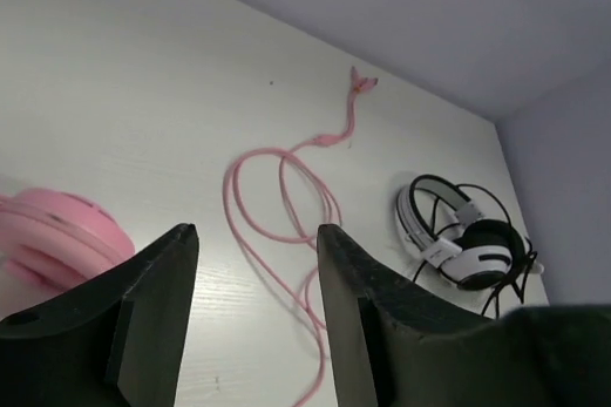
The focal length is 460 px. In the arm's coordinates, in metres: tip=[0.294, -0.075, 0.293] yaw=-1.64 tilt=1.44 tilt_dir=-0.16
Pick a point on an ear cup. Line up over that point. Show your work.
Ear cup: pixel (60, 241)
Where the gripper would land: (65, 357)
Error right in the picture ≈ -0.034 m
Error up in the picture ≈ 0.057 m
Picture right, in the arm's axes = (cos(yaw), sin(yaw)) = (cos(-1.64), sin(-1.64)) = (-0.069, -0.998)
Picture up, in the arm's axes = (-sin(yaw), cos(yaw)) = (0.998, -0.069)
Move = error right · picture right + error up · picture up = -0.034 · (-0.069, -0.998) + 0.057 · (0.998, -0.069) = (0.059, 0.030) m
Goal = tip + move = (0.294, -0.075) + (0.059, 0.030) = (0.353, -0.045) m
Length of the move = √(0.059² + 0.030²) = 0.066 m
Lined up before moving (within 0.02 m)? 0.066 ≥ 0.02, so no
